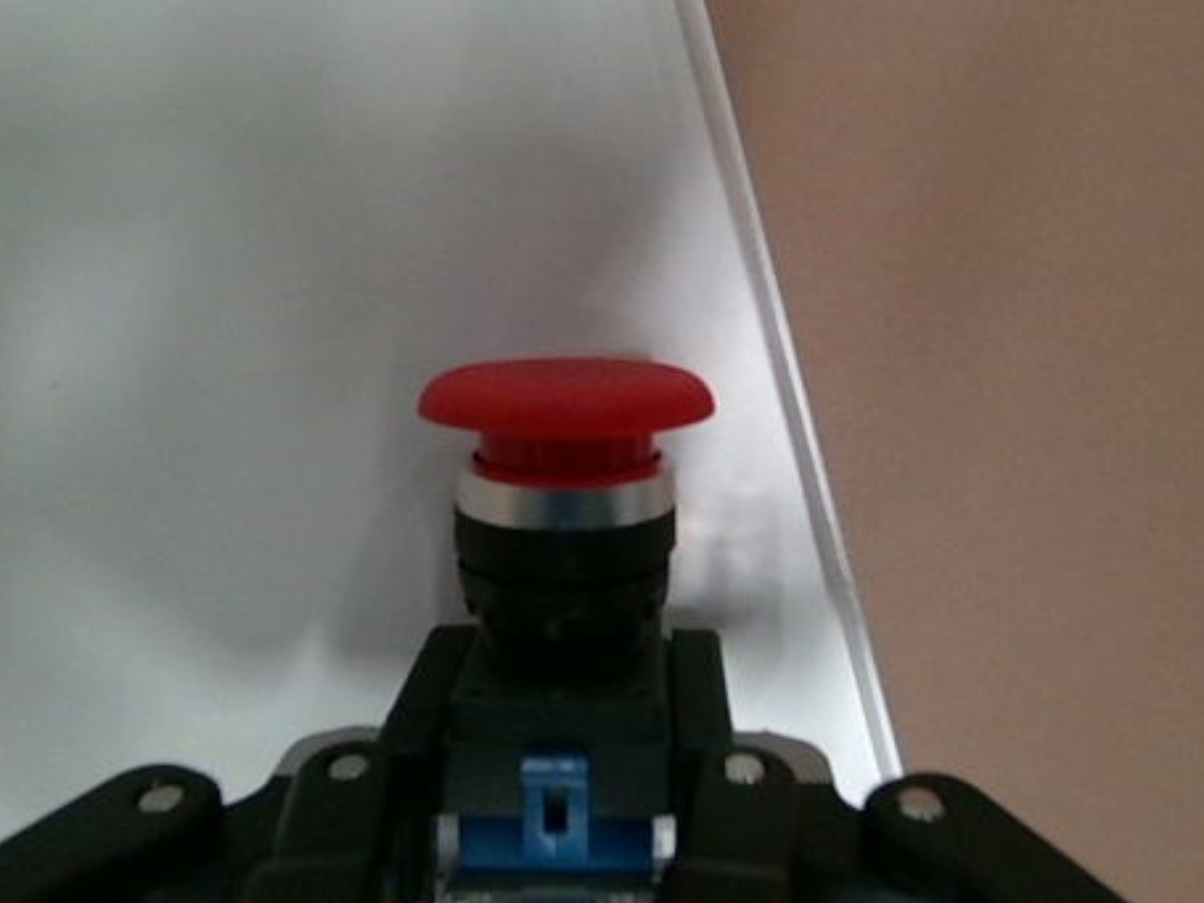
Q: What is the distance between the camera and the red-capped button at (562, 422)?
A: 14.2 centimetres
